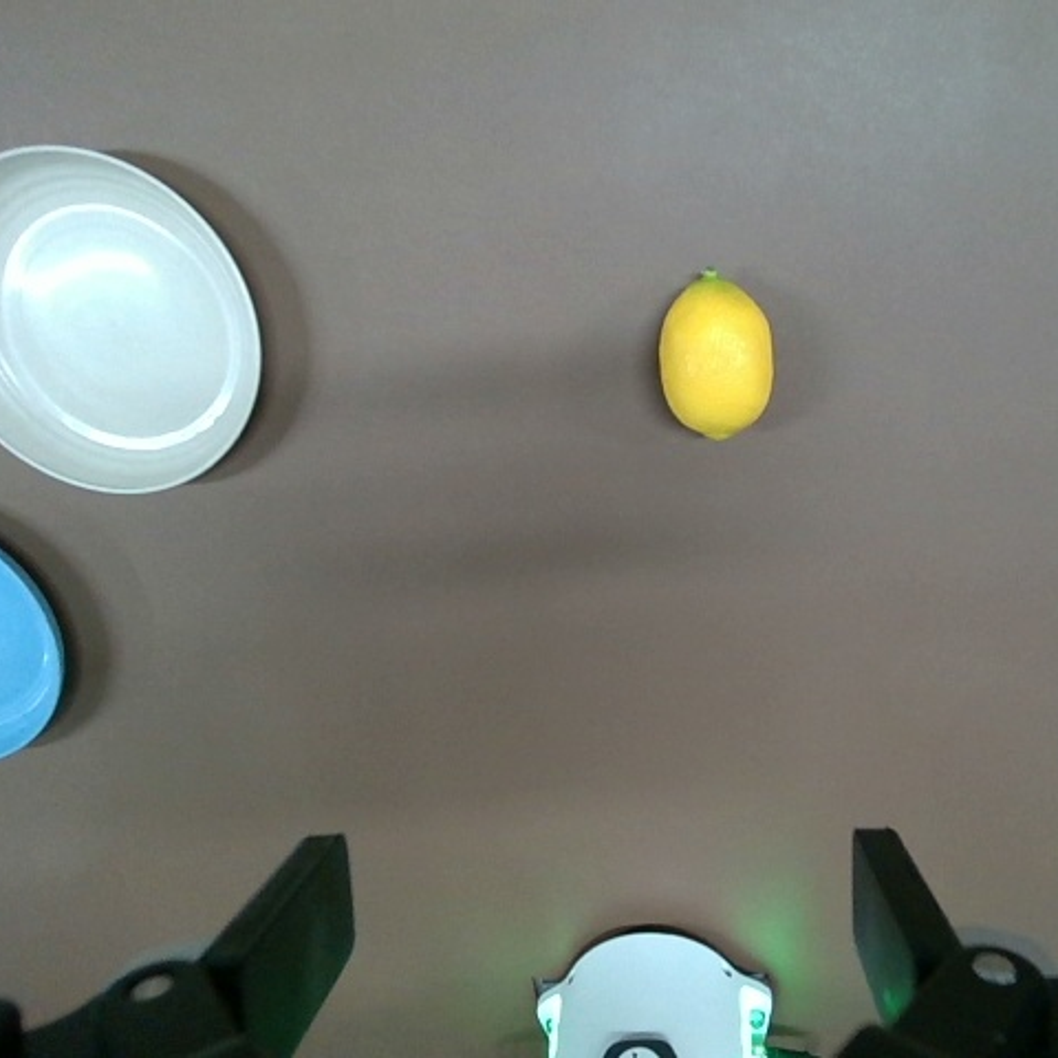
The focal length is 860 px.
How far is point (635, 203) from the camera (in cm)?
48.6
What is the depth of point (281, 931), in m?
0.12
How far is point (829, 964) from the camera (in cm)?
67.5
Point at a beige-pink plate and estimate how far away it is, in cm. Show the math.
Pixel: (98, 318)
Edges: (105, 155), (105, 492)
Apparent size = 492 - 155 = 337 px
True size ~ 20.1 cm
Distance from the camera = focal length * true size / apparent size = 860 * 20.1 / 337 = 51.3 cm
